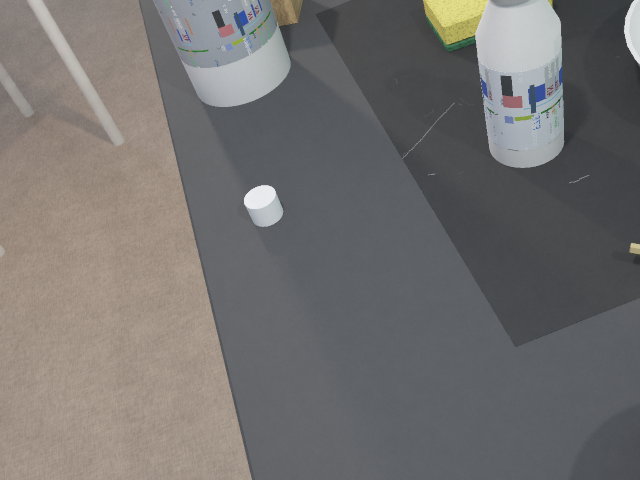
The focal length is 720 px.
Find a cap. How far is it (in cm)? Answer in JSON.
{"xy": [263, 206], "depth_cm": 48.8}
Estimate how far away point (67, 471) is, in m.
1.137
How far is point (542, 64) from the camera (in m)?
0.417
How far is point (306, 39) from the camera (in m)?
0.654
